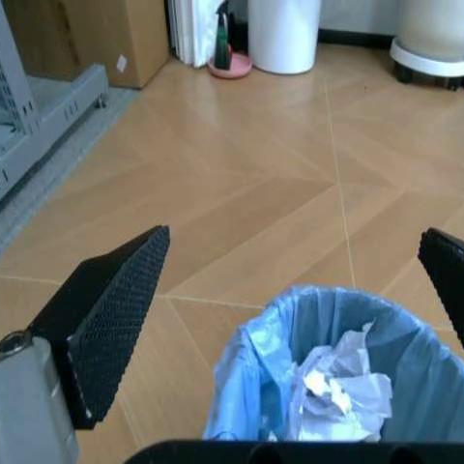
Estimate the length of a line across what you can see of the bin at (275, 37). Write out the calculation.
True span ≈ 32.6 cm
Edges: (248, 37), (316, 37)
Span in pixels = 316 − 248 = 68 px
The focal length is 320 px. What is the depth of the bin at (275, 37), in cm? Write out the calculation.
Depth = focal length × true span / span in pixels = 320 × 32.6 / 68 = 153.4 cm
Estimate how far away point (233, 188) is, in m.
0.918
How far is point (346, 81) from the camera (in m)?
1.513
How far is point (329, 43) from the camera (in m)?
1.911
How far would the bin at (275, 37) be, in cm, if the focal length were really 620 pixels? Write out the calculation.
Depth = focal length × true span / span in pixels = 620 × 32.6 / 68 = 297.2 cm
